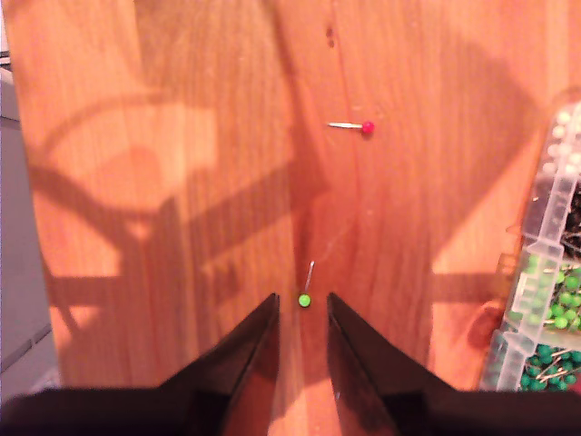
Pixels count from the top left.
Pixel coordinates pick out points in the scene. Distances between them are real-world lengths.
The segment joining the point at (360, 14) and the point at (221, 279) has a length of 98 mm.
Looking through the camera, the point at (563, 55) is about 133 mm away.
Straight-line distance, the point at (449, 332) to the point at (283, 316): 58 mm.
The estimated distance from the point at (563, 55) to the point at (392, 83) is 56 mm.
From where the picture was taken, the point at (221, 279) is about 142 mm away.
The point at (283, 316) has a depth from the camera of 143 mm.
